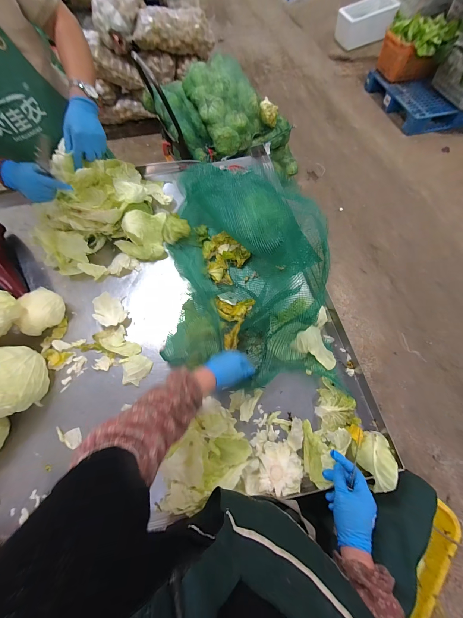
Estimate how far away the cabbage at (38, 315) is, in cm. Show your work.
Endpoints: (21, 313), (65, 313)
True span ≈ 12.2 cm
Span in pixels = 65 - 21 = 44 px
Focal length ≈ 240 px
Distance = focal length × true span / span in pixels = 240 × 12.2 / 44 = 66.5 cm
